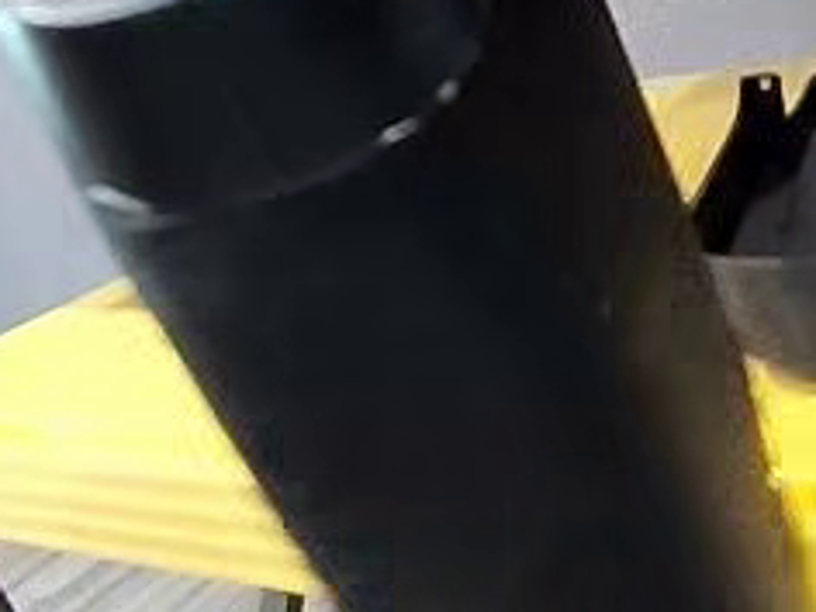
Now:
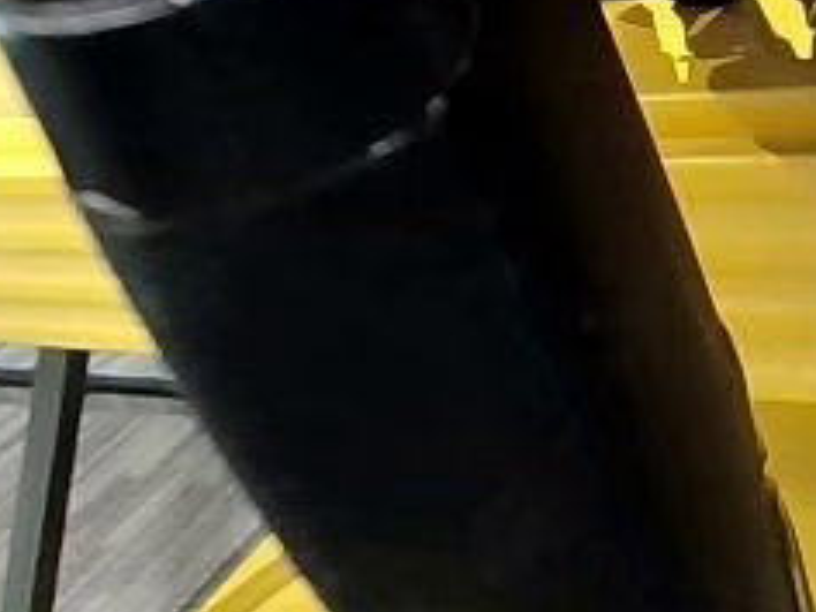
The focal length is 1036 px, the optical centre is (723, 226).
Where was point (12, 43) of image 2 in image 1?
on the gripper
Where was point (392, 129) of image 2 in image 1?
on the gripper
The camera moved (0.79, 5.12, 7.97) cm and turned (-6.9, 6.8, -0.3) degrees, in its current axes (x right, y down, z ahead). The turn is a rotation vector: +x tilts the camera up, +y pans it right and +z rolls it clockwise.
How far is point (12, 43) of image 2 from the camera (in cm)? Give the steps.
Match in image 1: it moves with the camera, so can't triangulate
Depth by eye: about 5.0 cm
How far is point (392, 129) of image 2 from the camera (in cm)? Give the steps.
Match in image 1: it moves with the camera, so can't triangulate
Depth by eye: about 5.1 cm
